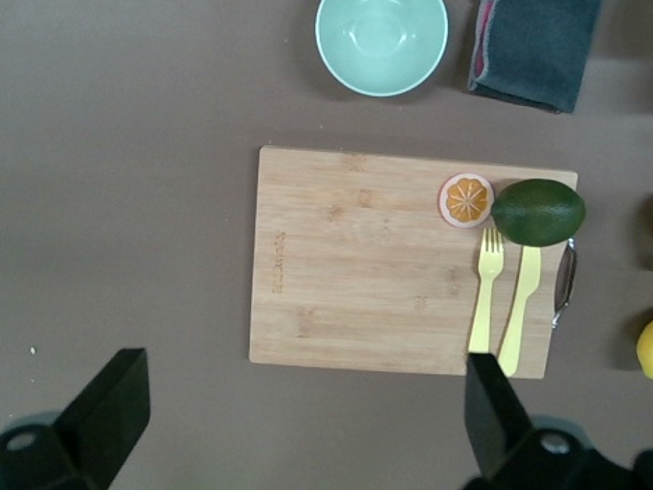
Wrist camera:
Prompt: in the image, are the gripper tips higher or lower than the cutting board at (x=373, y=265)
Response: Lower

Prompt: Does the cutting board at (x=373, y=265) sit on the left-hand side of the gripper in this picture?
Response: No

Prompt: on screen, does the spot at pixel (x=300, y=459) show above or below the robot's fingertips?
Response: Below

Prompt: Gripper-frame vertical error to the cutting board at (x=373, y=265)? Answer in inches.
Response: Down 3.6 in

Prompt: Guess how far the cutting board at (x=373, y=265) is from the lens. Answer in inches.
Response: Approx. 22.5 in

